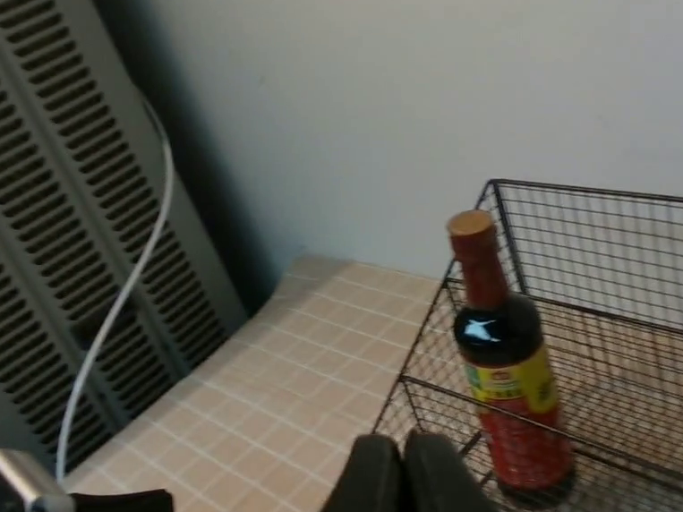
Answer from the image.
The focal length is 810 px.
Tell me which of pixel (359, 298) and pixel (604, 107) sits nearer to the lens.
Pixel (604, 107)
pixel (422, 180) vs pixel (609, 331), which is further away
Pixel (422, 180)
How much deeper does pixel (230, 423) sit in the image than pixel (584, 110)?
~6.5 inches
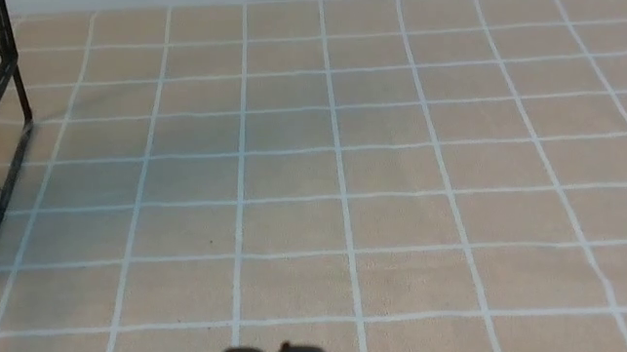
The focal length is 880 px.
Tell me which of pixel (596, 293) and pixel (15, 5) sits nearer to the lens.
Pixel (596, 293)
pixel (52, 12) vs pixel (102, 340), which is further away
Pixel (52, 12)
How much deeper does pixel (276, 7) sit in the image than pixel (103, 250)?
~7.7 inches
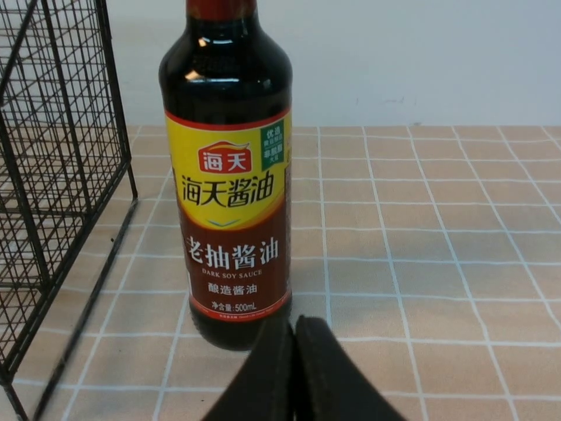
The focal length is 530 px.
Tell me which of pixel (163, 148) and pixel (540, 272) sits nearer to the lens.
Pixel (540, 272)
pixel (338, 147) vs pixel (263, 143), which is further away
Pixel (338, 147)
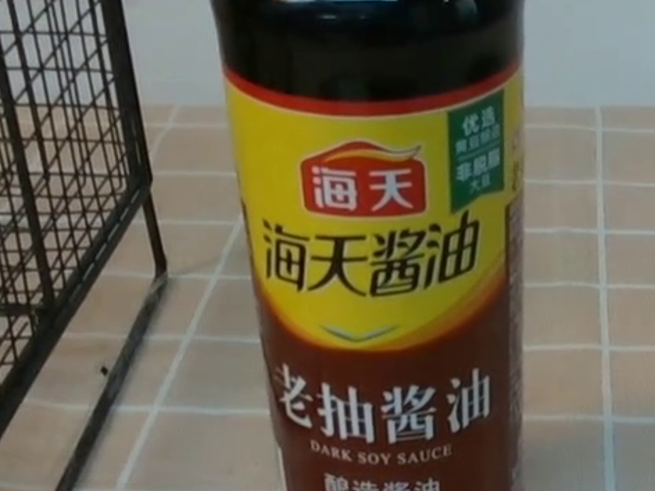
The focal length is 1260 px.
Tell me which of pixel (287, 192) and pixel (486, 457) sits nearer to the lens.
Pixel (287, 192)
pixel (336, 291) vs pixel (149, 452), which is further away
Pixel (149, 452)
